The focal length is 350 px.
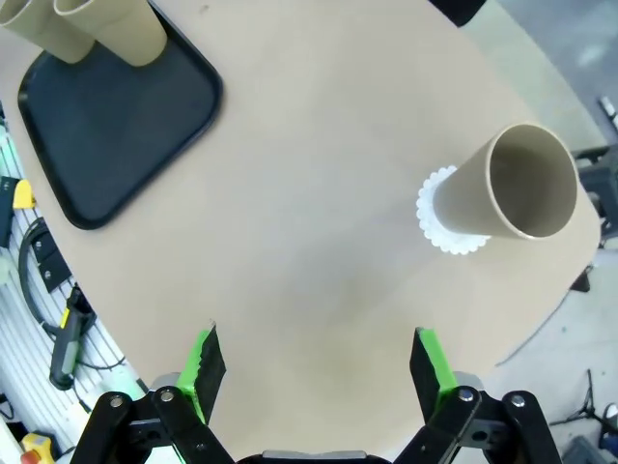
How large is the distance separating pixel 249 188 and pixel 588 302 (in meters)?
1.54

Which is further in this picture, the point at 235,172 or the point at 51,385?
the point at 51,385

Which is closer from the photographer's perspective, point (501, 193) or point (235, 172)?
point (501, 193)

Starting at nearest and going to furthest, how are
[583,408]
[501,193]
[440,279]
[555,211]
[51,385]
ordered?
1. [555,211]
2. [501,193]
3. [440,279]
4. [51,385]
5. [583,408]

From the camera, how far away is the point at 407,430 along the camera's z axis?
0.37 metres

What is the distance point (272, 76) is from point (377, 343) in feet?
1.07

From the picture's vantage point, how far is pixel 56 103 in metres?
0.39

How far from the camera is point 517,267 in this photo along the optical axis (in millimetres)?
363

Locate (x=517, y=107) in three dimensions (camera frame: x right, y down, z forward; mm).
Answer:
(252, -166, 364)

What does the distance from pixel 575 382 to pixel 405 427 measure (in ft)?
4.65

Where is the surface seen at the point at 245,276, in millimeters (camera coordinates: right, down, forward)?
(-75, 38, 376)

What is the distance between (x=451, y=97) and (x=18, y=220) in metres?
0.80

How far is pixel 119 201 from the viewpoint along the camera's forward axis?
37.7cm

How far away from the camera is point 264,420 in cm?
37.5

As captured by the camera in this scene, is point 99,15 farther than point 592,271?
No

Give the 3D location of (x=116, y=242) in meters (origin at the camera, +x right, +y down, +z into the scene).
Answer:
(-0.242, 0.001, 0.382)

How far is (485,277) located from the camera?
36.5cm

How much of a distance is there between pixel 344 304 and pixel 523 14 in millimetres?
1779

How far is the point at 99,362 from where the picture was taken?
0.53 m

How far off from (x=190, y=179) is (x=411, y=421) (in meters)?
0.38

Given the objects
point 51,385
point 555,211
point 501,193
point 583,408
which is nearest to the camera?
point 555,211

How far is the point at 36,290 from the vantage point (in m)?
0.53

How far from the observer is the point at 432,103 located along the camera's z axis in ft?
1.20
